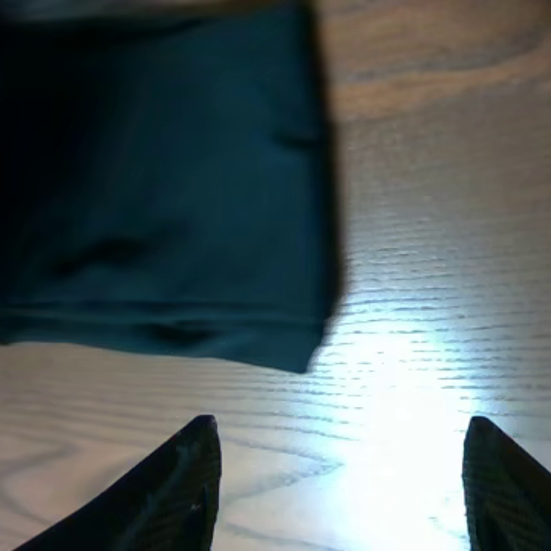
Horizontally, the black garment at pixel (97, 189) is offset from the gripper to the left.
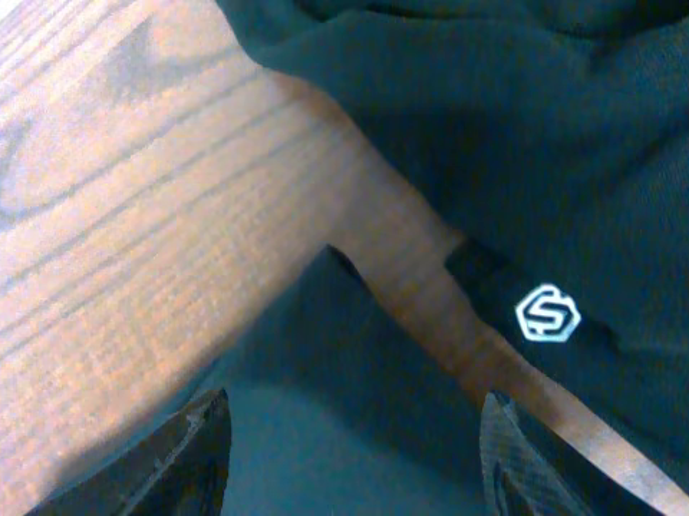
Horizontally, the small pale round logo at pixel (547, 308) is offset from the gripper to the right.
